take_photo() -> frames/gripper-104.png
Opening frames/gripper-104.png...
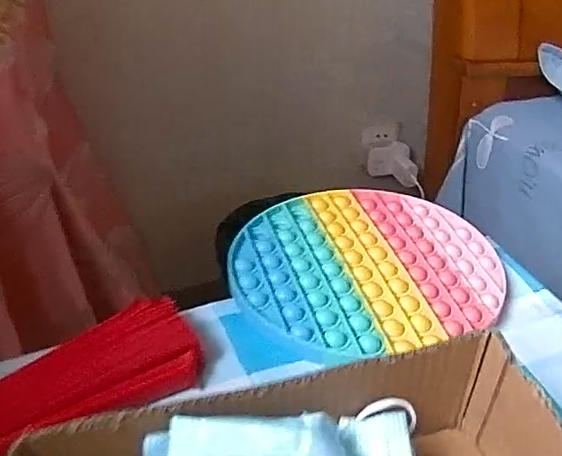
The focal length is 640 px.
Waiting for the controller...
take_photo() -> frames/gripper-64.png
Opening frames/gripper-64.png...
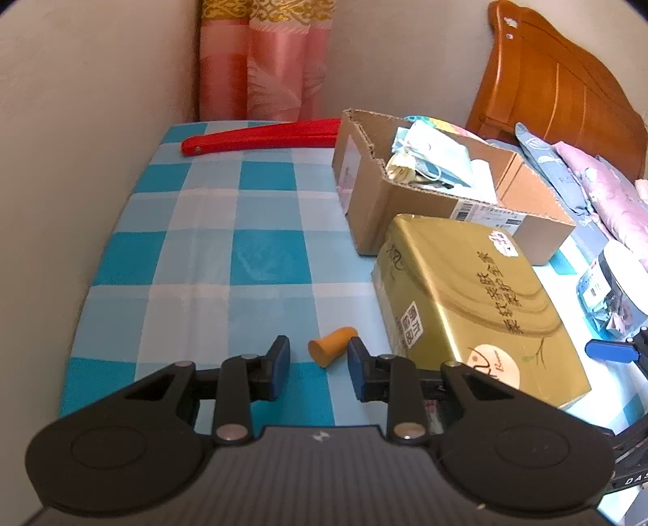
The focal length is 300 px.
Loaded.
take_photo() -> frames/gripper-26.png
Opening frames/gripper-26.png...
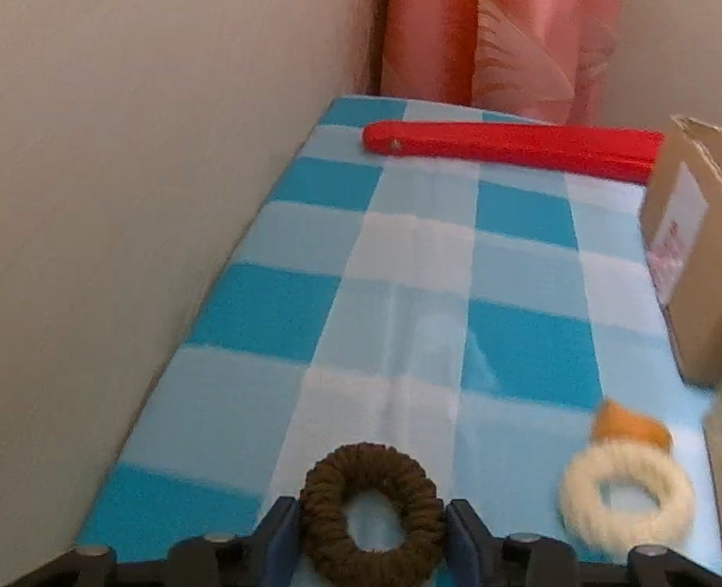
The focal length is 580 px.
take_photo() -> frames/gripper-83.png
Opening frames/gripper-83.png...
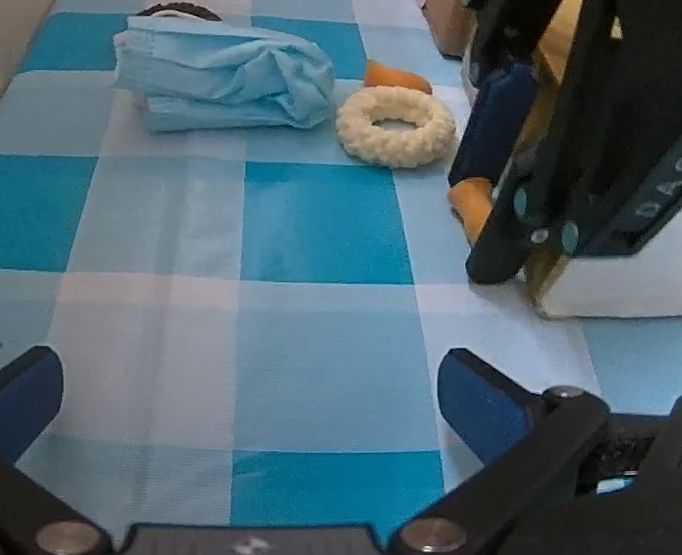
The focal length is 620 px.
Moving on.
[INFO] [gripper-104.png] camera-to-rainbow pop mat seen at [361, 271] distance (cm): 44.1
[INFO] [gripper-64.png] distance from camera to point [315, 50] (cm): 44.9
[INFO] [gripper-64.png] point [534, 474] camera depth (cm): 3.9
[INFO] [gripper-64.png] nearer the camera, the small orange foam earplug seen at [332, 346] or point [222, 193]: small orange foam earplug seen at [332, 346]
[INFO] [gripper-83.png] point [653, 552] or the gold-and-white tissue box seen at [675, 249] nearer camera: point [653, 552]
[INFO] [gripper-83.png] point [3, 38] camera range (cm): 23.1
